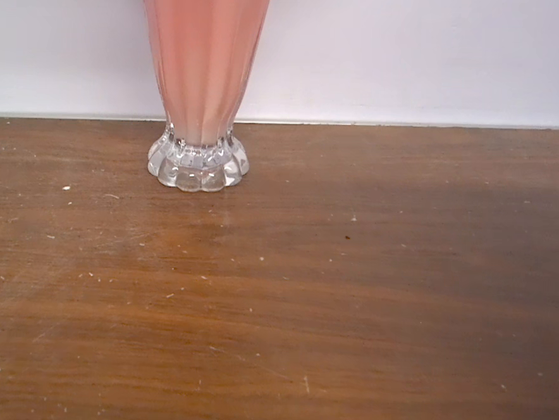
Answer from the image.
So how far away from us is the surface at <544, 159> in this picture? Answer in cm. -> 47.1
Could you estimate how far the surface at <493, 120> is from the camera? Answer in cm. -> 58.3
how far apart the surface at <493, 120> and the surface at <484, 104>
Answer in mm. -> 24
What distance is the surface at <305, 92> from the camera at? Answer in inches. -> 20.9
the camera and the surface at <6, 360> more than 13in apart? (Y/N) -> N.
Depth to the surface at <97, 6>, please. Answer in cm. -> 41.6
